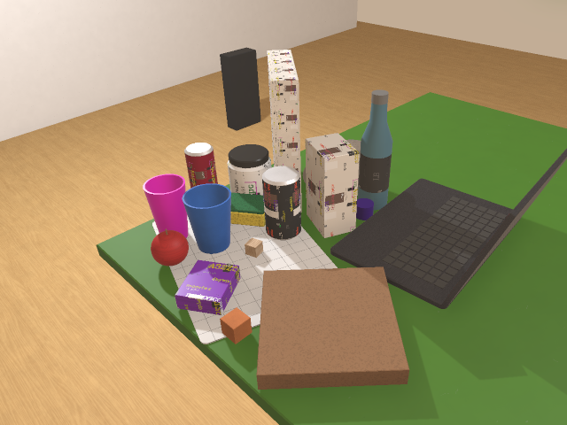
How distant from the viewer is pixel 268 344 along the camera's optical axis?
637 mm

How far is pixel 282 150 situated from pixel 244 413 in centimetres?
96.6

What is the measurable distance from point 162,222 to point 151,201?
0.045 metres

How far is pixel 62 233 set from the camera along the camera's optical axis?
235.2 centimetres

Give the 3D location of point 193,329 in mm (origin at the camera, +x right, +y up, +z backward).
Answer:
(-131, -171, -708)

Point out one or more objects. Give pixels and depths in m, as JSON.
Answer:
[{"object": "cup", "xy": [209, 219], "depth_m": 0.801}, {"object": "block", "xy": [253, 247], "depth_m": 0.827}, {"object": "box", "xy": [208, 287], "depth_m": 0.738}]

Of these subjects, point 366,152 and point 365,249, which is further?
point 366,152

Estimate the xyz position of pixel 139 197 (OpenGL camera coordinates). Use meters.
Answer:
(-0.766, 0.083, -2.607)

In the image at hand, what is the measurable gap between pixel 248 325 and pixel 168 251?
202 millimetres

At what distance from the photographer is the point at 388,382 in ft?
1.984

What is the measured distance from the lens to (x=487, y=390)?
1.958 ft

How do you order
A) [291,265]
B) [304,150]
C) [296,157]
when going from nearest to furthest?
[291,265], [296,157], [304,150]

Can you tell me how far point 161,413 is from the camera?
1.509m

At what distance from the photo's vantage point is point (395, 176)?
1.061 m

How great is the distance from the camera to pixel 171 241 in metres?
0.800

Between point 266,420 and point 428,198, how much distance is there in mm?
903

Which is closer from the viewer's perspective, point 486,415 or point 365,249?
point 486,415

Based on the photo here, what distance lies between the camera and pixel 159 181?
87.2 centimetres
